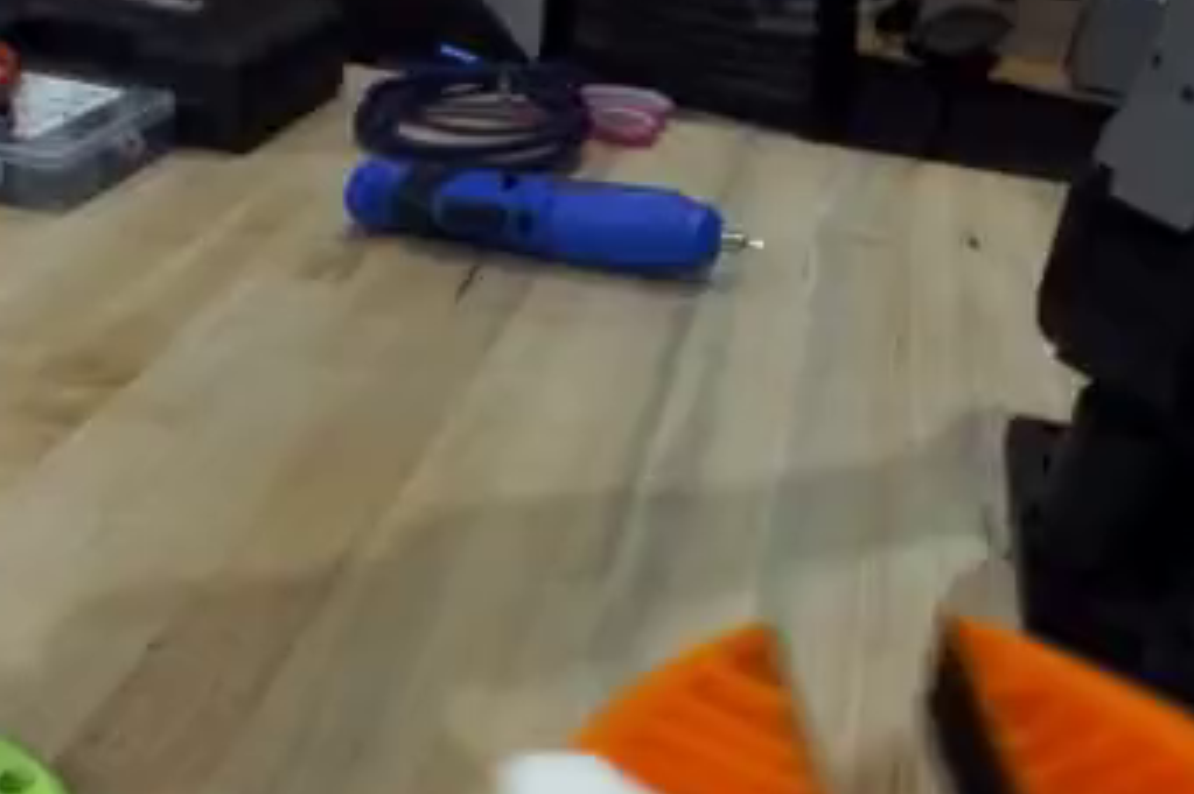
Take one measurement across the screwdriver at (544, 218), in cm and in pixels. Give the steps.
Actual size ≈ 24.0 cm
Opposite edges: (346, 196), (757, 243)
Size in pixels = √((757 − 346)² + (243 − 196)²) = 414 px
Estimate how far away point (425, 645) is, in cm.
43.2
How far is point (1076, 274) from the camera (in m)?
0.43
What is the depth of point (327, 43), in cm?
87.3
